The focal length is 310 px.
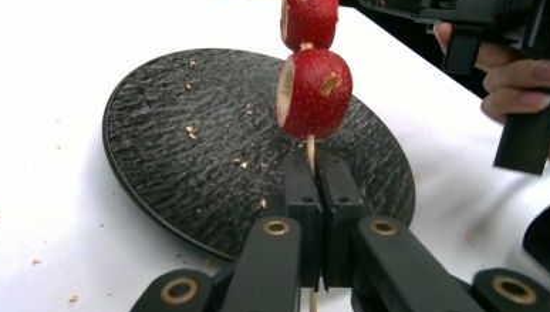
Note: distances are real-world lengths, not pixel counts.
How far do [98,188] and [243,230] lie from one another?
0.081 meters

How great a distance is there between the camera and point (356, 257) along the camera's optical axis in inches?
2.91

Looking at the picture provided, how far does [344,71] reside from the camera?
0.096 m

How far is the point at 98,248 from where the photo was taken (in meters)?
0.143

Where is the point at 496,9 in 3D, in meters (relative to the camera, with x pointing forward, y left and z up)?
(0.171, -0.125, 0.082)

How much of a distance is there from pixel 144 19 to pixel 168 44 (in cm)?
5.3

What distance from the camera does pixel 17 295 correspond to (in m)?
0.122

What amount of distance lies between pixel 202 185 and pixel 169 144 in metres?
0.035

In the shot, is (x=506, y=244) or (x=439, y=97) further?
(x=439, y=97)

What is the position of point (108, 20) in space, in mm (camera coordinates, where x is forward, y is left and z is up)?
(291, 155, 126)

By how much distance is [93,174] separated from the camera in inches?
6.70

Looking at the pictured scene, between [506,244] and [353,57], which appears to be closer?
[506,244]

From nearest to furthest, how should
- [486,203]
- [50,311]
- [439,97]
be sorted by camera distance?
[50,311] → [486,203] → [439,97]

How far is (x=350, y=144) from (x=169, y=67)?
14.9 centimetres

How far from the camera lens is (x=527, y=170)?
168mm

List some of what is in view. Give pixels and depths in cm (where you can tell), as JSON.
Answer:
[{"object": "plate", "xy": [193, 167], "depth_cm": 18.0}, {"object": "skewer", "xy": [309, 141]}]

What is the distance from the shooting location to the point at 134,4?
330 millimetres

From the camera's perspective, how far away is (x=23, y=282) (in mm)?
125
